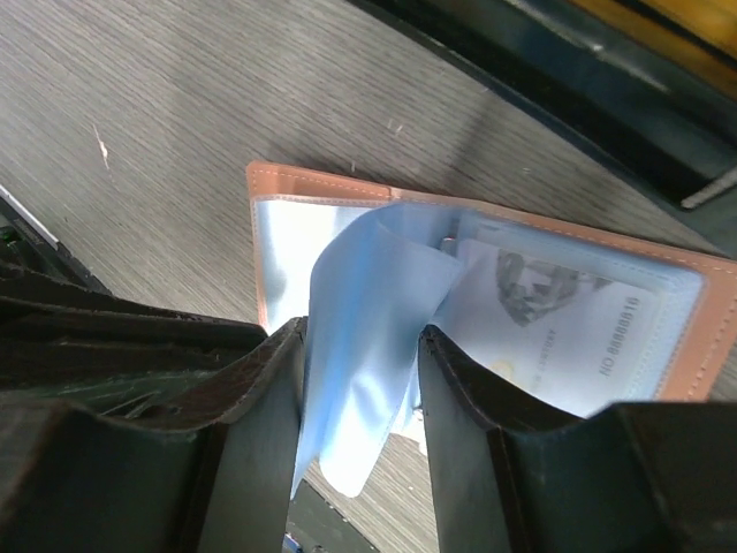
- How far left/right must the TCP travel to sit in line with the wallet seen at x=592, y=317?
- Approximately 6.7 cm to the right.
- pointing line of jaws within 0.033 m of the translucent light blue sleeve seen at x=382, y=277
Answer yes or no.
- Yes
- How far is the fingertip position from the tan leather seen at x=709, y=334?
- Around 9.8 cm to the tan leather seen at x=709, y=334.
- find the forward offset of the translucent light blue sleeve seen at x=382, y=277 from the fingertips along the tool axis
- 0.7 cm along the approach axis.
